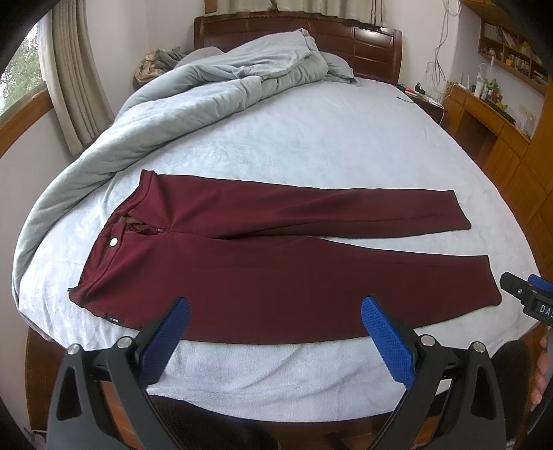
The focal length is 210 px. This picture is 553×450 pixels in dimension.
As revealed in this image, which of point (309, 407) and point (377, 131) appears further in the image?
point (377, 131)

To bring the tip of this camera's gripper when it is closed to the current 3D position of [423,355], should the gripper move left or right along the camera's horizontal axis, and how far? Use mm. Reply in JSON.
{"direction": "right", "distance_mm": 60}

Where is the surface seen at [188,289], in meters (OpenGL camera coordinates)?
(-0.140, -0.085, -0.318)

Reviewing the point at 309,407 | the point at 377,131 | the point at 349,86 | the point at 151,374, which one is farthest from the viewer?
the point at 349,86

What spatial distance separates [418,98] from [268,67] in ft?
4.991

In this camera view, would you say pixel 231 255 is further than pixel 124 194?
No

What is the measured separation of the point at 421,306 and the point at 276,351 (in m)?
0.247

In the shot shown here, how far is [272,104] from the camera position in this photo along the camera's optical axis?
763mm

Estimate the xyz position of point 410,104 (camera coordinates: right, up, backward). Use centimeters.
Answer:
(91.3, 88.9, -99.3)

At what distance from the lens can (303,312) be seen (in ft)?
0.964

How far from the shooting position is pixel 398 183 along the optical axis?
46.3 cm

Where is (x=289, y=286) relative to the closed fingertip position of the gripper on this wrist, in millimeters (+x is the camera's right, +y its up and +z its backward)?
(23, -41, -187)

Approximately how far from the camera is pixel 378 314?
94 millimetres

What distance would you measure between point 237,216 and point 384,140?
0.580 meters

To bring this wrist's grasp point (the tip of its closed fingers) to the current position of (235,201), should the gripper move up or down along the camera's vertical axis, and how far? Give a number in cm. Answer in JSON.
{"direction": "up", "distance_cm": 10.6}

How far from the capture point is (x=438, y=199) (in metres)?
0.426

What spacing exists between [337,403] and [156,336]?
25.3 centimetres

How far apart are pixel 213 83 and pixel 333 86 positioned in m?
0.707

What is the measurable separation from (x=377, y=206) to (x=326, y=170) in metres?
0.154

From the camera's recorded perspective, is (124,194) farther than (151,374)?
Yes

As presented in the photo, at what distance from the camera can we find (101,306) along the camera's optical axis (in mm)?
283

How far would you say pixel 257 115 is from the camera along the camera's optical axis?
0.687m

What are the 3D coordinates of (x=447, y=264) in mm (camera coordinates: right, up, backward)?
(346, -55, -317)

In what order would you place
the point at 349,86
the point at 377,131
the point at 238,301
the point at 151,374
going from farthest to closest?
the point at 349,86 → the point at 377,131 → the point at 238,301 → the point at 151,374

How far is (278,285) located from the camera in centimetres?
31.9

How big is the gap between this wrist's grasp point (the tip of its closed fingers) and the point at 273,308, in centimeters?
18.3

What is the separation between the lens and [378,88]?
1.104 m
